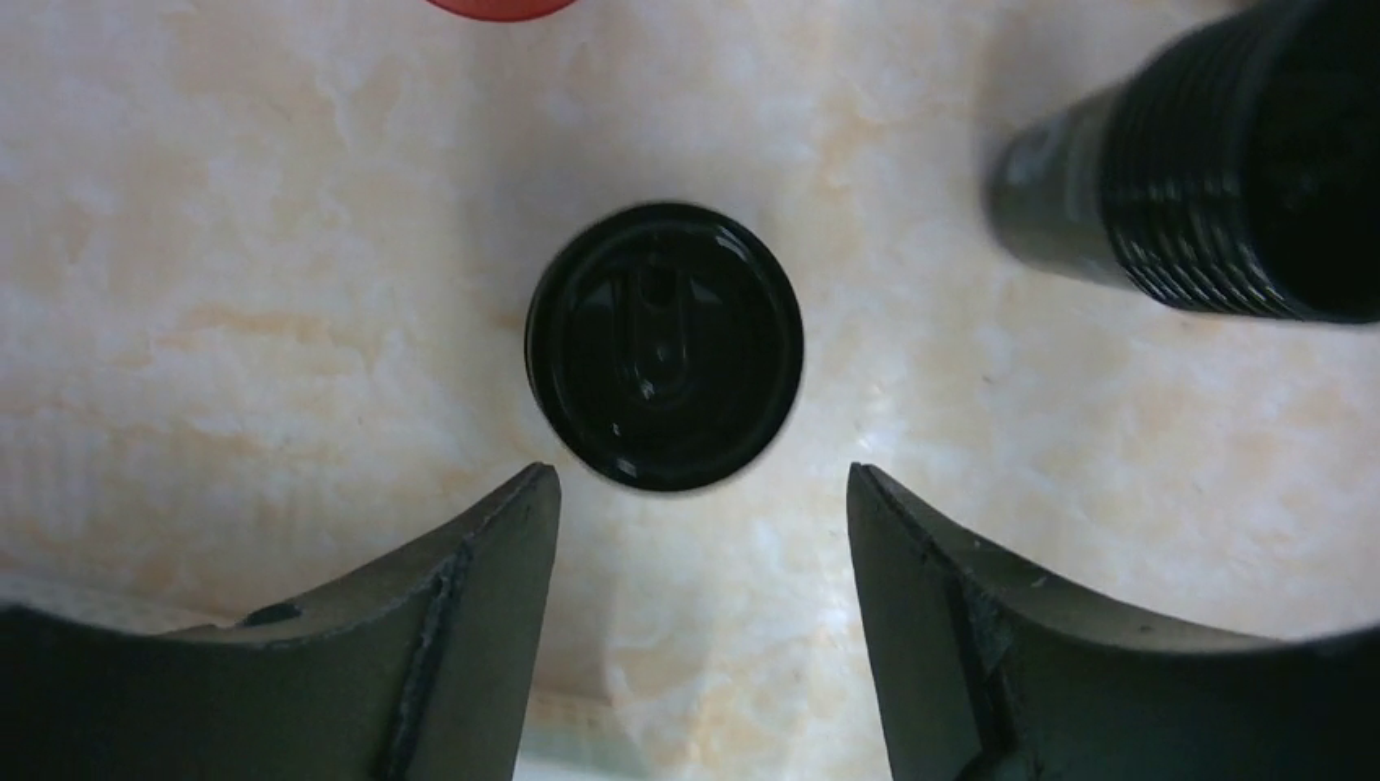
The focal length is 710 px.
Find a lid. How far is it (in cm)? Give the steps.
Pixel: (663, 318)
Endpoints: (567, 445), (765, 247)
Size in the image = sqrt((765 - 567)^2 + (445 - 247)^2) = 280 px
True size ≈ 8.9 cm
Depth = focal length * true size / size in the image = 710 * 8.9 / 280 = 22.6 cm
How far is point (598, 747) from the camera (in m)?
0.306
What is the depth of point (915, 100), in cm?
29.2
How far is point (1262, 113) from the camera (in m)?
0.164
